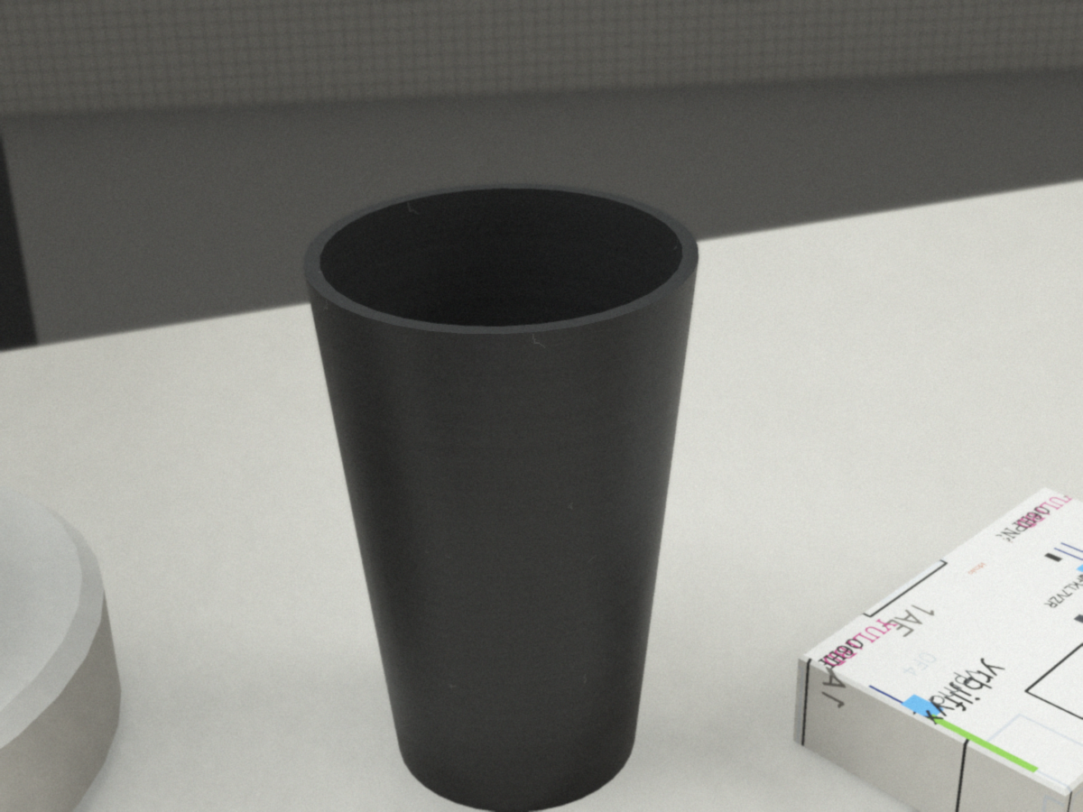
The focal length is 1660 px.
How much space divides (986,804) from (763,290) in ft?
0.900

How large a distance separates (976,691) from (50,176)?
334.0cm

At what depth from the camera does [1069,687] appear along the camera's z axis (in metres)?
0.332

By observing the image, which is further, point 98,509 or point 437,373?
point 98,509

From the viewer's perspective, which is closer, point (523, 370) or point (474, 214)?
point (523, 370)

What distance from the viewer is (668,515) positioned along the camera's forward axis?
1.437 ft

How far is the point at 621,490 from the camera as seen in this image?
0.302 metres

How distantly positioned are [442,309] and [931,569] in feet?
0.409

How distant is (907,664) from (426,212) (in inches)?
5.30

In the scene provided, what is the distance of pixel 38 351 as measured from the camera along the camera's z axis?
53.5 centimetres

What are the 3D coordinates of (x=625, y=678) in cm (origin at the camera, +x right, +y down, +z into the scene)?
(1.7, 5.4, 33.2)

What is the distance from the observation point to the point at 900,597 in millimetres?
361

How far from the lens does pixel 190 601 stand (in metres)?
0.406

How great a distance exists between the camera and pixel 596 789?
1.121ft

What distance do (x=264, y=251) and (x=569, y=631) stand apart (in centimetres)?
280.4

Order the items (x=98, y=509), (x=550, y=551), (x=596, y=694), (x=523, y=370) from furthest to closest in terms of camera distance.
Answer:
(x=98, y=509), (x=596, y=694), (x=550, y=551), (x=523, y=370)

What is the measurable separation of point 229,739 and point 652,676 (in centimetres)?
9.5

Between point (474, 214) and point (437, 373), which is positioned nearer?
point (437, 373)

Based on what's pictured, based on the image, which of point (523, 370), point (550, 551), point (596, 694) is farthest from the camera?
point (596, 694)

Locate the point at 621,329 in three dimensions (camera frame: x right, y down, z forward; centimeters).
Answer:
(1.4, -1.3, 28.3)

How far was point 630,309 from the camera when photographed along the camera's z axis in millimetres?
283

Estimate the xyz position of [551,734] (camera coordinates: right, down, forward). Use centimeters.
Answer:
(0.2, 6.5, 32.6)

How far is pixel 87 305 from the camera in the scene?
2846mm
